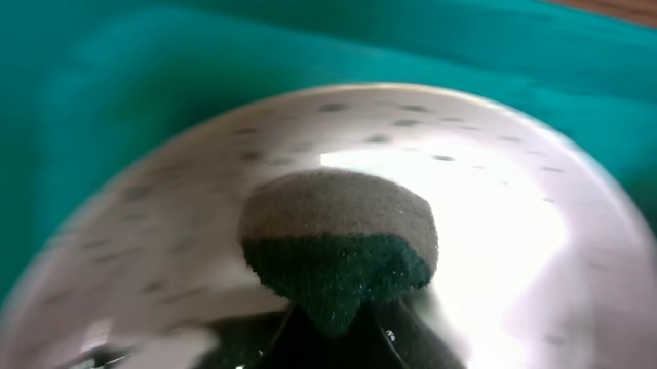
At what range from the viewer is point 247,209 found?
96mm

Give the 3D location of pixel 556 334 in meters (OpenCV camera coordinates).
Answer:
(0.078, 0.051, 0.113)

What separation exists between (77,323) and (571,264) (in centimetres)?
15.0

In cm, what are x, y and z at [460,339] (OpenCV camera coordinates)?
(4.4, 5.2, 11.2)

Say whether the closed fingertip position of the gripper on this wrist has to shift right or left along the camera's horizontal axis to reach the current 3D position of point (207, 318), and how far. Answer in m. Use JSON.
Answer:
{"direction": "left", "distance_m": 0.036}

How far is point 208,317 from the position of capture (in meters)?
0.10

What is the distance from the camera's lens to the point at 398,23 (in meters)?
0.09

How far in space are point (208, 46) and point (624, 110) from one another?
0.13 meters

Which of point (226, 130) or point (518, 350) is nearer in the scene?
point (226, 130)

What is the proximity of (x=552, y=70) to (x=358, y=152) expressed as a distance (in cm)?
6.5

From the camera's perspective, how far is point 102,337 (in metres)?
0.10

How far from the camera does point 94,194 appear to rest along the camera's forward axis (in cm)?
8.7

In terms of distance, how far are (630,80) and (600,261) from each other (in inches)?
2.32

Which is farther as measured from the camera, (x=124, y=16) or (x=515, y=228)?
(x=515, y=228)

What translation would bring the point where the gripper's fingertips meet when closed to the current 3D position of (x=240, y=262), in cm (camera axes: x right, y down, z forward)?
(-2.6, -1.0, 0.5)

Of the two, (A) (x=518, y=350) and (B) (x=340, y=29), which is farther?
(A) (x=518, y=350)

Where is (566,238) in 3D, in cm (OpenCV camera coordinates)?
(7.6, 1.7, 10.7)

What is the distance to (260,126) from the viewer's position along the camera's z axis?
9.1cm

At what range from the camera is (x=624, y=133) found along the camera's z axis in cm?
11.0

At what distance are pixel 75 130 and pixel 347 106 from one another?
0.07 meters

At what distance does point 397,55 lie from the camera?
0.09 metres

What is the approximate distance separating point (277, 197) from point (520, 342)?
0.10 meters

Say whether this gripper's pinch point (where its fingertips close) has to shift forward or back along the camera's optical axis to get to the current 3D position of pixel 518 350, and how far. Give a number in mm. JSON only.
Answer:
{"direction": "forward", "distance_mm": 18}

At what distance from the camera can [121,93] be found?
8.3 cm

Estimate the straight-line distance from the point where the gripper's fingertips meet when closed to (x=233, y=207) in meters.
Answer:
0.04
